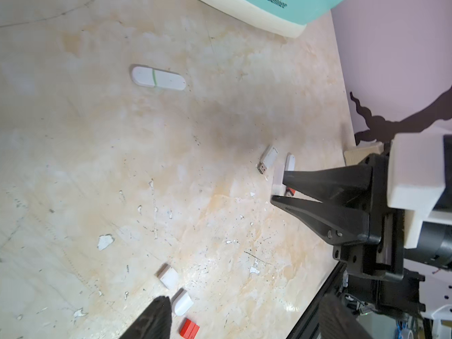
How big is the sideways gap from the hand to the bare-plug drive, and which way? Round it.
Right 4cm
Report the distance the bare-plug drive lies ahead of the fingertips along the gripper's heading. Round it.
28cm
